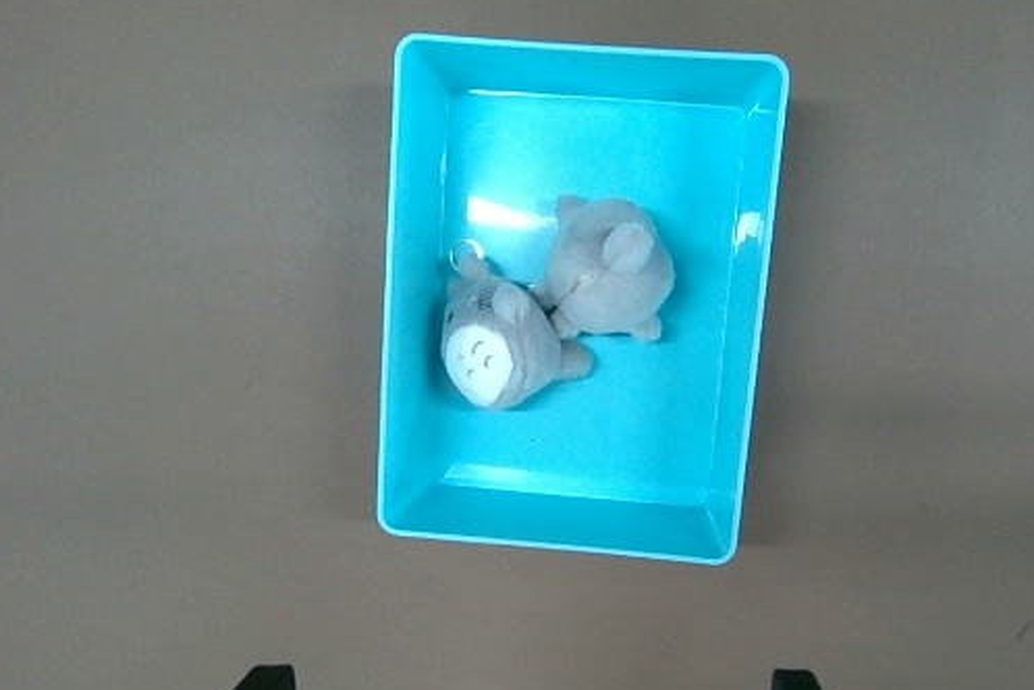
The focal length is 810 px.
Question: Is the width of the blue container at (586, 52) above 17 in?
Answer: nope

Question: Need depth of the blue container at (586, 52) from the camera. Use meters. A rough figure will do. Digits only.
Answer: 0.48

